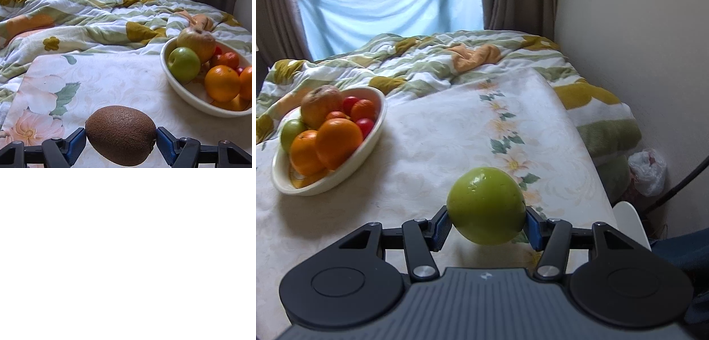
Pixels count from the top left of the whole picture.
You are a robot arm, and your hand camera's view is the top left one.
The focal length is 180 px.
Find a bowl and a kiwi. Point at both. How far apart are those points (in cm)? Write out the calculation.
Bowl: at (181, 88), depth ≈ 22.7 cm
Kiwi: at (120, 135), depth ≈ 12.3 cm
Difference in the image plane ≈ 8.6 cm
Depth difference = 22.7 - 12.3 = 10.4 cm
Distance = √(difference in the image plane² + depth difference²) = √(8.6² + 10.4²) = 13.5 cm
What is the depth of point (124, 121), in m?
0.13
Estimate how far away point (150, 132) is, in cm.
13.0
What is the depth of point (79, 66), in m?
0.30
